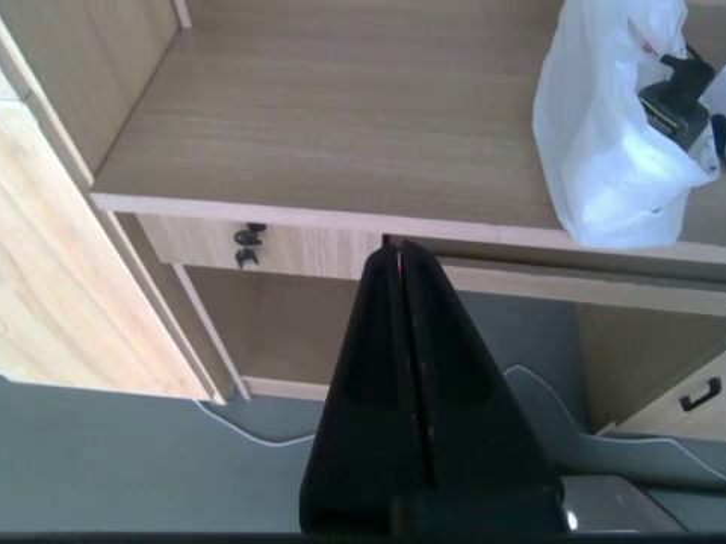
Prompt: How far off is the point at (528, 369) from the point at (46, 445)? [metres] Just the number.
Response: 1.120

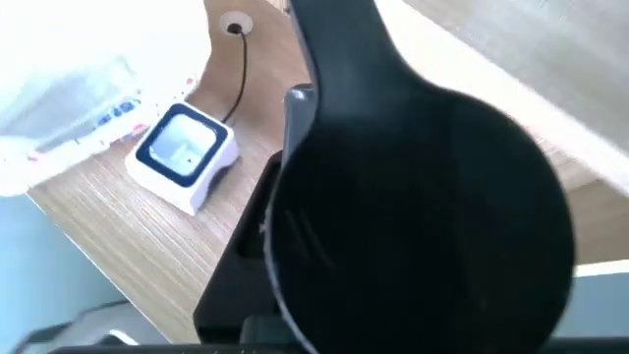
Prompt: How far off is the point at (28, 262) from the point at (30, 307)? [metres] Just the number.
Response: 0.149

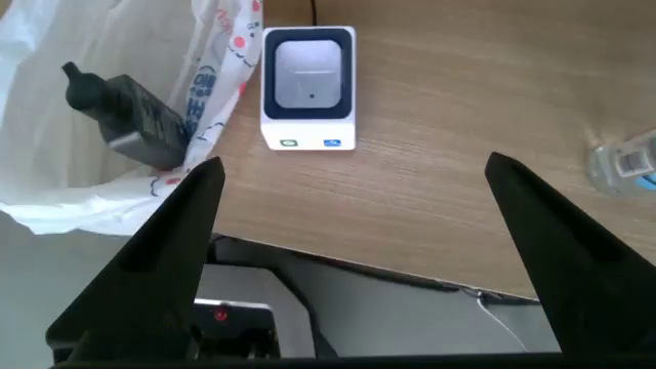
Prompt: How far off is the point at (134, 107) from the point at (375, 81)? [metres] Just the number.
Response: 0.252

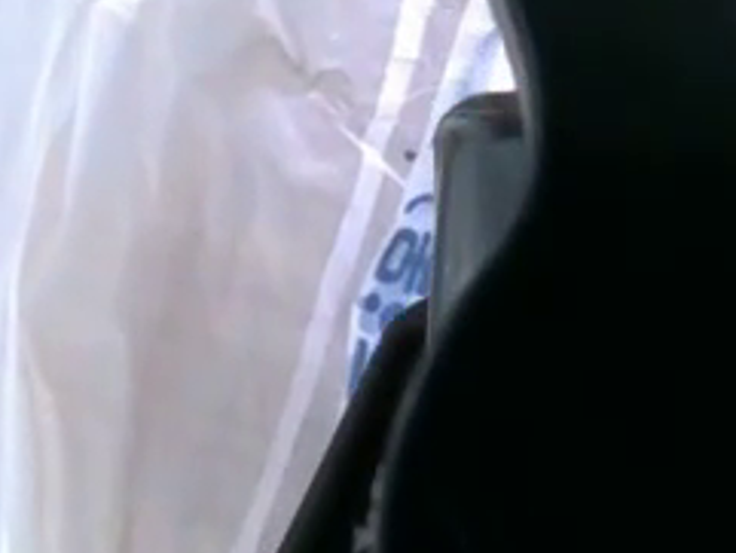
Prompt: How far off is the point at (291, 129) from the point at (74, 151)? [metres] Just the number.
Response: 0.067

